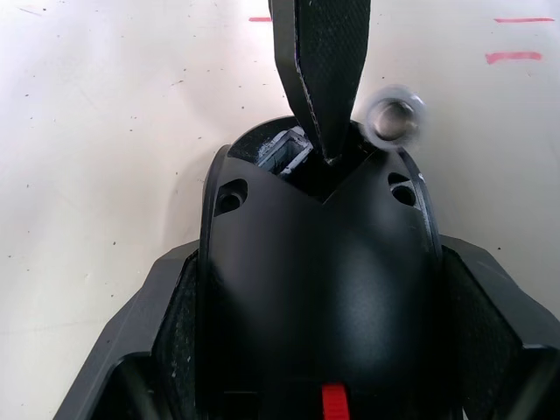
What's the depth to the spot at pixel 484,54 (centimetres)? Tell me briefly.
About 14 cm.
Which is the more faraway one, the spot at pixel 296,293 or the spot at pixel 59,199? Tell me briefly.
I'd go with the spot at pixel 59,199.
Which is closer to the camera if you compare the spot at pixel 24,192 and the spot at pixel 224,66? Tell me briefly.
The spot at pixel 24,192, I think.
Give me the range from the camera to the spot at pixel 334,106. (Unit: centimetres) Tell me briefly.
8 cm, roughly.
depth of the spot at pixel 299,107
(Unit: centimetres) Tell me briefly.
Maybe 8 cm.
